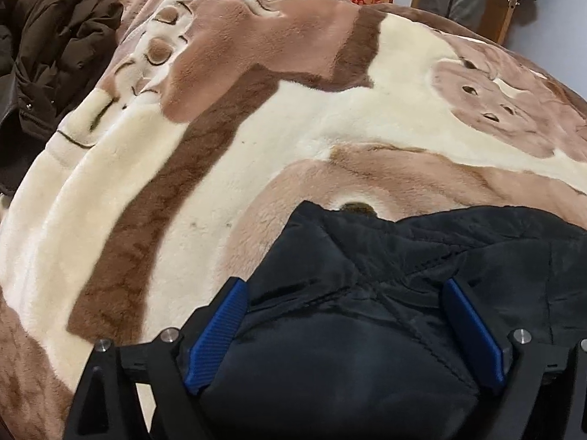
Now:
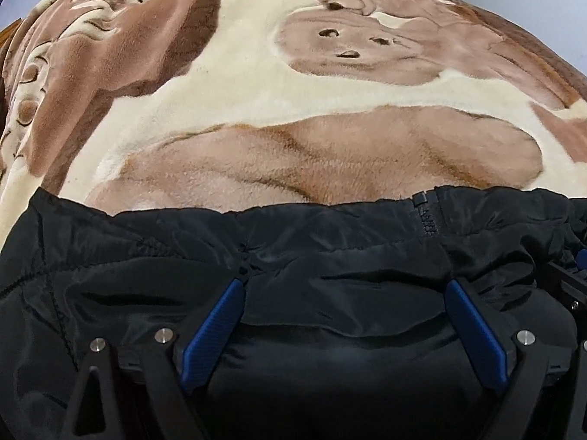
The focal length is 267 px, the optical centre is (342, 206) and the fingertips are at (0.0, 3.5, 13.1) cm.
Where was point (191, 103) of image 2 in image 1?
[384, 118]
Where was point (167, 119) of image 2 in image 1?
[367, 124]
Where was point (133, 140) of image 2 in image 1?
[339, 131]
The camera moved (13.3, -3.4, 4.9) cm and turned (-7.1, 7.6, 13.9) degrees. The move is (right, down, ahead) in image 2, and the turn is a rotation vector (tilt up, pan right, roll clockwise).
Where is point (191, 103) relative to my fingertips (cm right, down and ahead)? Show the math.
In image 1: (384, 118)
Lens distortion: too large to triangulate
Estimated depth ≈ 21.8 cm
Right of the camera ≈ -14.9 cm
Down from the camera ≈ -10.1 cm
From the fingertips = (right, down, depth) - fingertips = (-14.9, -10.1, 21.8) - (0.0, 3.5, 13.1) = (-14.9, -13.6, 8.7) cm
Between the fingers? no
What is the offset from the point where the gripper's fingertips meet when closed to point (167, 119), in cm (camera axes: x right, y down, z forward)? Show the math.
In image 1: (367, 124)
Lens distortion: too large to triangulate
Estimated depth ≈ 20.2 cm
Right of the camera ≈ -16.5 cm
Down from the camera ≈ -8.2 cm
From the fingertips = (right, down, depth) - fingertips = (-16.5, -8.2, 20.2) - (0.0, 3.5, 13.1) = (-16.5, -11.7, 7.1) cm
Between the fingers? no
